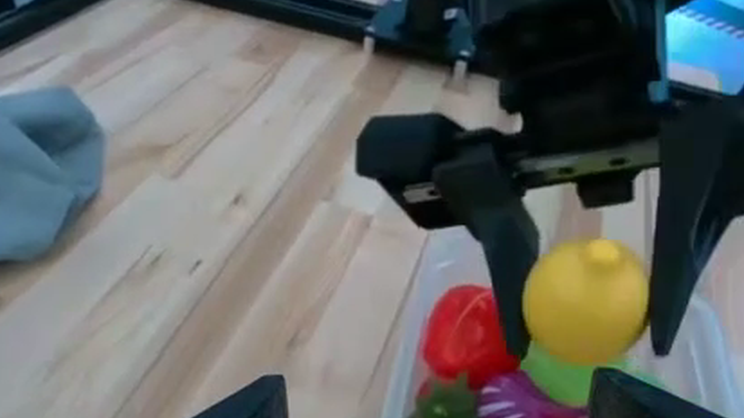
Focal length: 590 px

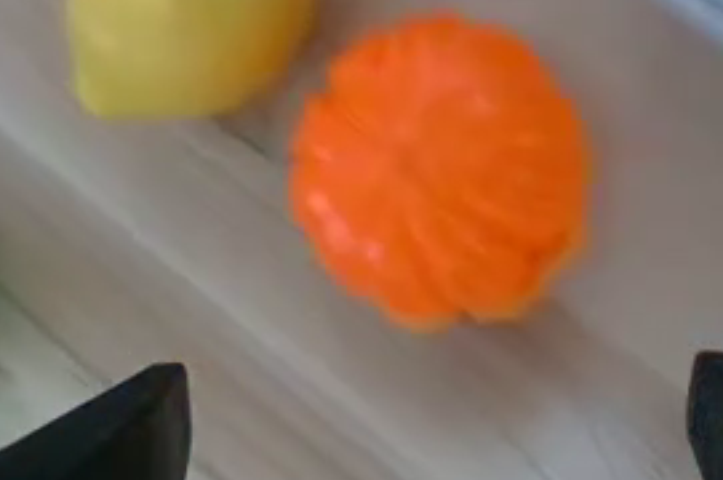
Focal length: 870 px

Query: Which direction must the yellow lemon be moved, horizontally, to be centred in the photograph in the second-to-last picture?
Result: left
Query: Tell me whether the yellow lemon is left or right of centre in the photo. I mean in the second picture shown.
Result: left
